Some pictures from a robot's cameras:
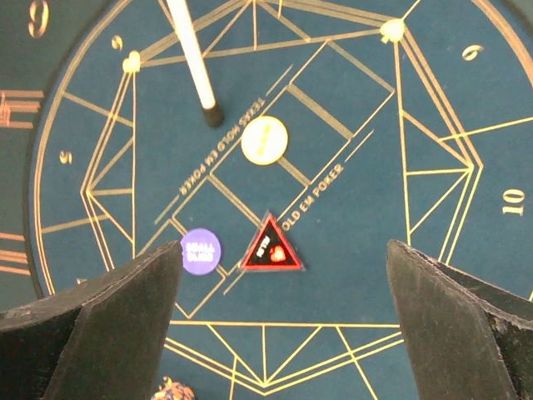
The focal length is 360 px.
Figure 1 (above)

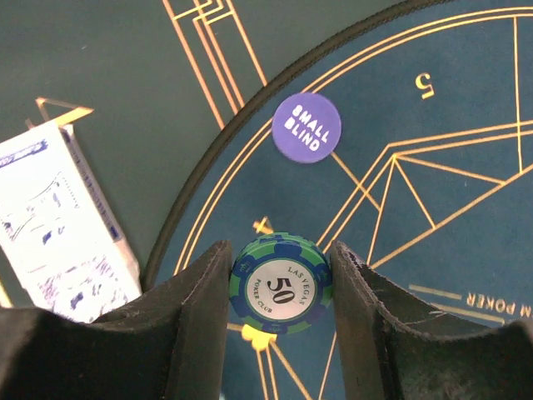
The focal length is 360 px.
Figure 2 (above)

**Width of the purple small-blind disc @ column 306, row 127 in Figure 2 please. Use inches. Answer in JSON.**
{"value_in": 1.9}

